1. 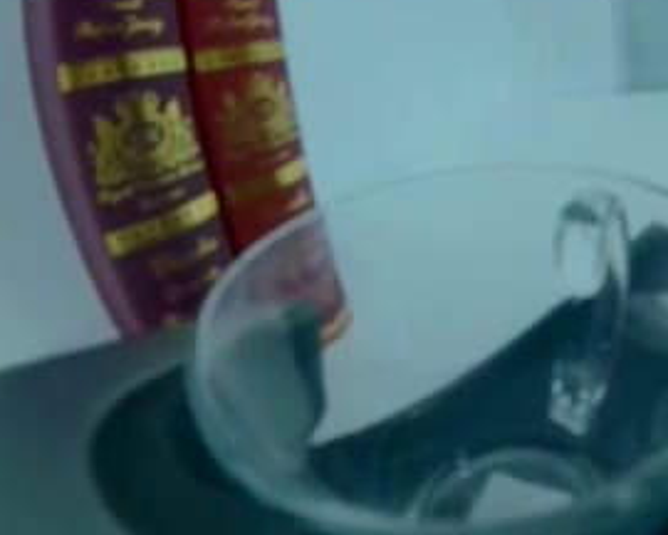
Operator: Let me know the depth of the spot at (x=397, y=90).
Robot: 474 millimetres
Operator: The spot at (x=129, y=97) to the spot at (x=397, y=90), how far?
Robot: 423 millimetres
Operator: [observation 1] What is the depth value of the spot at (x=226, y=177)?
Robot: 166 millimetres
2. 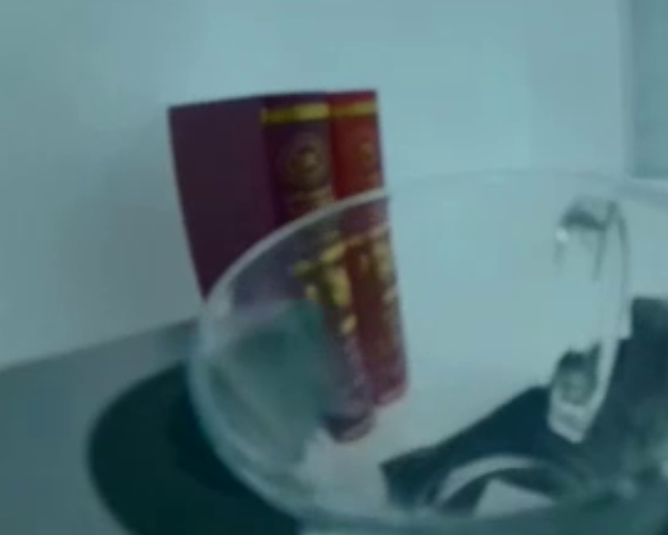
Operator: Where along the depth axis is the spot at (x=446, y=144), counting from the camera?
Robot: 621 millimetres
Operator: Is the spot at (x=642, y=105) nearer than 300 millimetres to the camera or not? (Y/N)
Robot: N
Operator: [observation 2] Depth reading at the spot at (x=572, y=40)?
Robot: 694 millimetres
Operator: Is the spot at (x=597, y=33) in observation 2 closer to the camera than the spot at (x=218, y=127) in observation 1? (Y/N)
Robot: N
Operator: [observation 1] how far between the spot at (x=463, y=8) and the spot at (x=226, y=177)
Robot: 628 millimetres
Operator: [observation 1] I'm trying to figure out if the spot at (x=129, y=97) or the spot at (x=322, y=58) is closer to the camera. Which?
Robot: The spot at (x=129, y=97)
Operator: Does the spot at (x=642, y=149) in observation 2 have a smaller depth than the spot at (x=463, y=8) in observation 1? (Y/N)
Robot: N
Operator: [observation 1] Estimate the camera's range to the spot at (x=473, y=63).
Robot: 605 millimetres
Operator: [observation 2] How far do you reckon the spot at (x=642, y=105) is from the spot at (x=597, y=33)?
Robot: 230 millimetres
